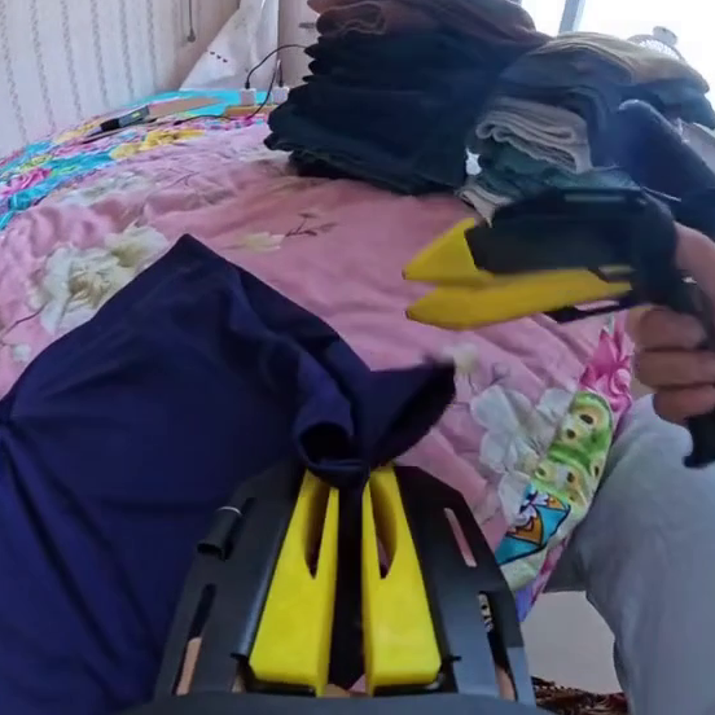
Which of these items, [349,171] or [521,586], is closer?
[521,586]

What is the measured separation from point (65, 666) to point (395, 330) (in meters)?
0.290

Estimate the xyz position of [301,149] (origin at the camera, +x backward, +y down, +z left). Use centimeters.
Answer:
(-49.2, -30.4, 7.8)

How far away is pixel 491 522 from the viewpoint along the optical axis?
180mm

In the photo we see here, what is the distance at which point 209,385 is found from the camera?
219 mm

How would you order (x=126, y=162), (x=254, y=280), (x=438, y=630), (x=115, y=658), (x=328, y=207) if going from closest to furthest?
(x=438, y=630)
(x=115, y=658)
(x=254, y=280)
(x=328, y=207)
(x=126, y=162)

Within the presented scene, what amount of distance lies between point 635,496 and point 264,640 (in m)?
0.277

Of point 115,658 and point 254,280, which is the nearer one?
point 115,658

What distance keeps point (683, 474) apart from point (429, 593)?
24.9 cm

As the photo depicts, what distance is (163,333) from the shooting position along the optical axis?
246 millimetres

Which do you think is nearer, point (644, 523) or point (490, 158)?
point (644, 523)

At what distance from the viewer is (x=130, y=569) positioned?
5.40 inches

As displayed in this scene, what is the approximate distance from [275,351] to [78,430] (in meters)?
0.138

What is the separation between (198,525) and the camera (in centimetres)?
15.9

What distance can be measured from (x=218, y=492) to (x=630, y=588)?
0.932 feet

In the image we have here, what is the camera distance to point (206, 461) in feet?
0.605

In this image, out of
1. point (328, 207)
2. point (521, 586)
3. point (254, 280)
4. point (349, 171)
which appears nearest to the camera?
point (521, 586)

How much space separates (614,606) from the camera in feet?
0.610

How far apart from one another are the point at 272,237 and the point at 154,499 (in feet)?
0.889

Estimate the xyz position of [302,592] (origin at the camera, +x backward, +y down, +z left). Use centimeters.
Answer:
(-6.5, 4.8, 1.2)

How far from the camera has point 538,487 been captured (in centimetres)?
20.8

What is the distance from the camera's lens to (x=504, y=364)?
259 mm

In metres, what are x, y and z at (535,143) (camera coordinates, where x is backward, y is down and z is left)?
(-0.429, -0.304, -0.235)
